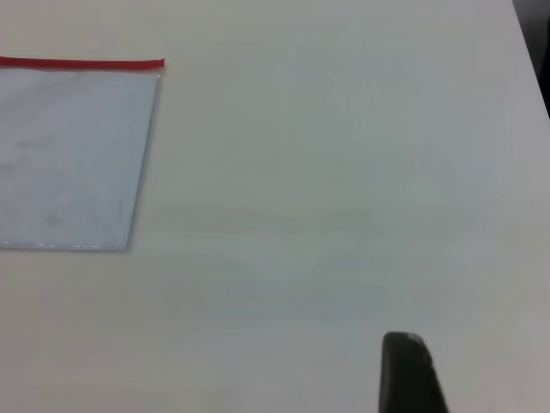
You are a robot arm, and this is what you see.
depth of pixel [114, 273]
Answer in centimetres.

Close to 51.5 centimetres.

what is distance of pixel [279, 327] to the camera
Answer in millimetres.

Its depth is about 485 millimetres.

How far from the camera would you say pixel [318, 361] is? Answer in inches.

Around 18.5 inches.

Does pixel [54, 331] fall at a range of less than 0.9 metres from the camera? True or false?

true

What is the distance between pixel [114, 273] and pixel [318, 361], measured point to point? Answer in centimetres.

Best guess: 19.1 centimetres.

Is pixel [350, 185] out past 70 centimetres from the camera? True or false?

false

